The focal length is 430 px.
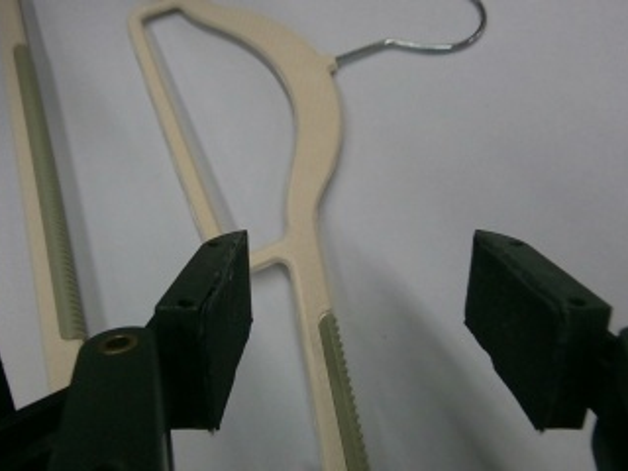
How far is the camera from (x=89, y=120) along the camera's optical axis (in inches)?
7.25

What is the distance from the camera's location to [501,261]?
0.08 meters

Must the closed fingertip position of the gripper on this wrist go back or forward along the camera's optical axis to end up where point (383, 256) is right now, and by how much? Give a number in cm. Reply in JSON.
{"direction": "forward", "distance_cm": 3.2}

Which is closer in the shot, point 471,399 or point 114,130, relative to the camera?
point 471,399

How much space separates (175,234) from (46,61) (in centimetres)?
12.2

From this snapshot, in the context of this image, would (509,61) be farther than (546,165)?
Yes

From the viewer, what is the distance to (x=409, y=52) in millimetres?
186

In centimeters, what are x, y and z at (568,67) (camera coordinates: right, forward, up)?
(10.6, 17.4, 7.0)

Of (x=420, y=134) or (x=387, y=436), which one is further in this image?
(x=420, y=134)

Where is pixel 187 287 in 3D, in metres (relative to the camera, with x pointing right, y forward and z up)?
(-0.022, 0.075, -0.009)

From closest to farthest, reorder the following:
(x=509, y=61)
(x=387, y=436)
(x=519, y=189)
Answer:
(x=387, y=436) → (x=519, y=189) → (x=509, y=61)

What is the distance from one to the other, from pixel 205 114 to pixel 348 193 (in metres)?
0.07

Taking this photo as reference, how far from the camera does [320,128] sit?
0.16 m

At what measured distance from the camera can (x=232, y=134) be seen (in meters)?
0.17

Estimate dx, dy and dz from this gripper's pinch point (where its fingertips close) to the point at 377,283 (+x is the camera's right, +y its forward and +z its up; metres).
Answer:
(0.010, 0.028, -0.009)

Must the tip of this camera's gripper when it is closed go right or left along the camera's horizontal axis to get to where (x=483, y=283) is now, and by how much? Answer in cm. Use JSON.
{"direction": "right", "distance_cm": 2.3}

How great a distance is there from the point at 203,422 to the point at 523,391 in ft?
0.18

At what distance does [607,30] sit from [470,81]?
2.68 inches

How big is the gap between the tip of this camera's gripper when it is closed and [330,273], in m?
0.03

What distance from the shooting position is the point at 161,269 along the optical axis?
14.9cm

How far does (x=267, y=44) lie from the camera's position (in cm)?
19.1

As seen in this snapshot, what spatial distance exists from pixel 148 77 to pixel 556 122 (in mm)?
172

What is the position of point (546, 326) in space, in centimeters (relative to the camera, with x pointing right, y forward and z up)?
(3.7, 6.7, -1.5)

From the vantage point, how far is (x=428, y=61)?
183 millimetres

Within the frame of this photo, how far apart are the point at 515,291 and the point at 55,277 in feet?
0.47

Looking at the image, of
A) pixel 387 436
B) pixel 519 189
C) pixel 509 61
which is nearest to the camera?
pixel 387 436

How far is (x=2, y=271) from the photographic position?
0.505 feet
